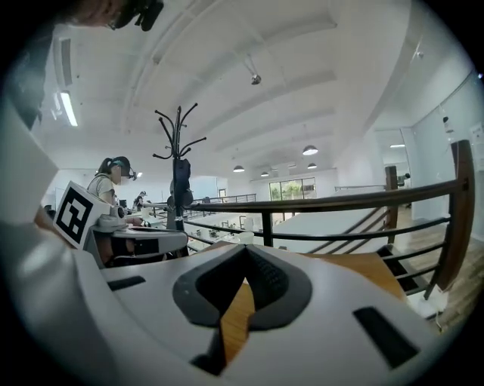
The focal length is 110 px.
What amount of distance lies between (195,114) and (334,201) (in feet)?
13.325

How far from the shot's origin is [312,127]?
11.664 feet

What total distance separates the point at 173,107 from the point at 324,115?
473.9 centimetres

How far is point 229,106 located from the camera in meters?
2.934

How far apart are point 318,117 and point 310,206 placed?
13.842 feet

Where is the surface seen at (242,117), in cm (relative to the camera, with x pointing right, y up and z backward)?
(-8.4, 247.3, -343.3)

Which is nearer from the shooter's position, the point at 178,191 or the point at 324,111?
the point at 178,191

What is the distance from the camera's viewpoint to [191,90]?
2.139m

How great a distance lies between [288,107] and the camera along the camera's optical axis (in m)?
2.897

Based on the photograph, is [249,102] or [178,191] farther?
[249,102]

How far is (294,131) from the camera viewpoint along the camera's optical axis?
3963 mm

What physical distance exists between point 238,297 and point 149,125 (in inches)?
185.46

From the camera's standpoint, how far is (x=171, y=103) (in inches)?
91.33

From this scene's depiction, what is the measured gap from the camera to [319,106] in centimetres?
264.4

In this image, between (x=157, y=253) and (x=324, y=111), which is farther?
(x=324, y=111)

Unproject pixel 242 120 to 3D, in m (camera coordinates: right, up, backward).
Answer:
(-0.087, 2.457, -3.589)

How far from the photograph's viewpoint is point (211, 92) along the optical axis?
2328 millimetres
